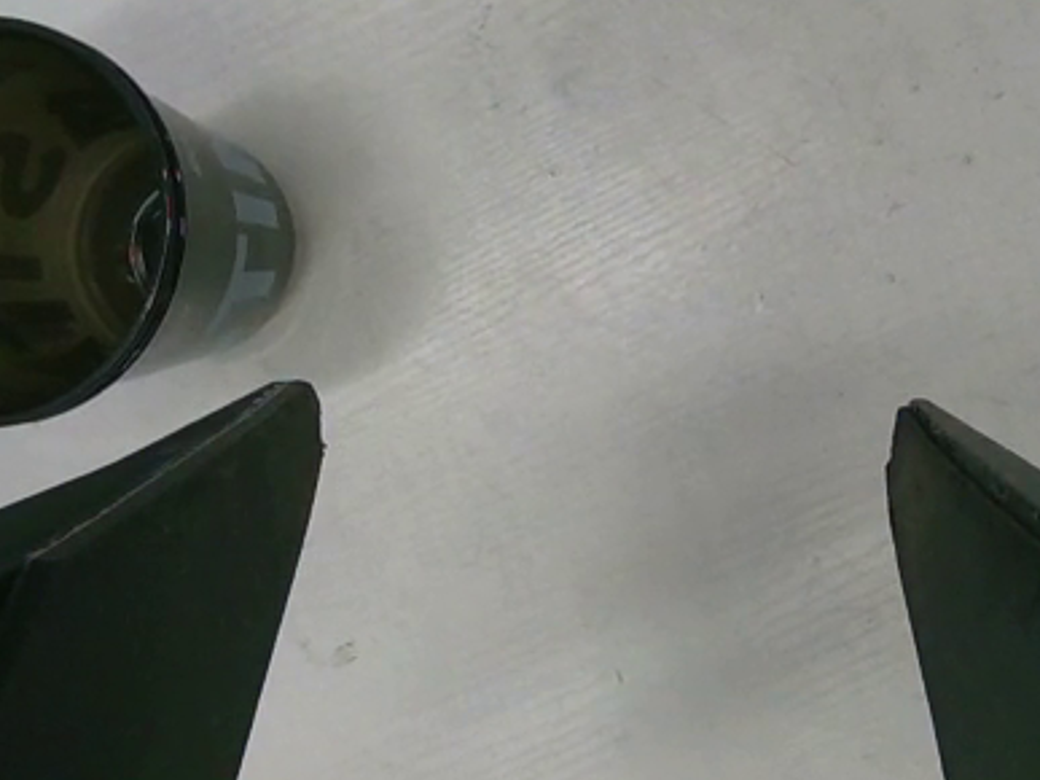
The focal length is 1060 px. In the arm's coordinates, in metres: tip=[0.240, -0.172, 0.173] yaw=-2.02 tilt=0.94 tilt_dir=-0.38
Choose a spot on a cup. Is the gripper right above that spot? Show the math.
Cup: at (22, 235)
Where the gripper would land: (674, 382)
Error right in the picture: about -0.176 m
Error up in the picture: about 0.038 m
Picture right, in the arm's axes = (cos(yaw), sin(yaw)) = (cos(-2.02), sin(-2.02)) = (-0.434, -0.901)
Picture up, in the arm's axes = (-sin(yaw), cos(yaw)) = (0.901, -0.434)
Move = error right * picture right + error up * picture up = -0.176 * (-0.434, -0.901) + 0.038 * (0.901, -0.434) = (0.111, 0.142) m
New position = tip + move = (0.240, -0.172) + (0.111, 0.142) = (0.351, -0.030) m
Distance to move = sqrt(0.111^2 + 0.142^2) = 0.180 m
Lined up (within 0.02 m)? 0.180 >= 0.02, so no
